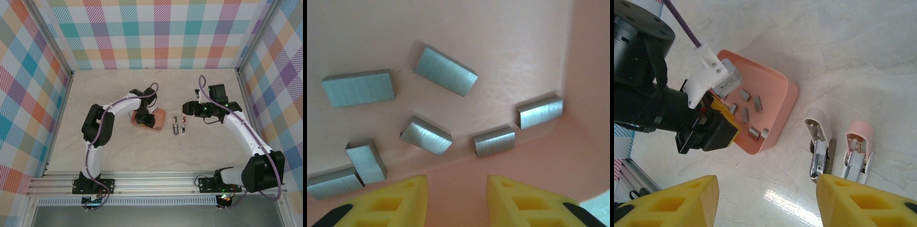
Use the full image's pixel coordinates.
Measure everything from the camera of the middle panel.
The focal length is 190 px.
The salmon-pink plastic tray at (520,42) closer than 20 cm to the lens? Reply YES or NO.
YES
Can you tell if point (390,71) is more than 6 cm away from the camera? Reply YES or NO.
YES
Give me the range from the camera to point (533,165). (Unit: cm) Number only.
10.4
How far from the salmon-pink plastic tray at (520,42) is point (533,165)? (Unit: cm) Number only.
6.6
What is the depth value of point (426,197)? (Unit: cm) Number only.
8.6
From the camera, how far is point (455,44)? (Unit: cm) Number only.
8.2
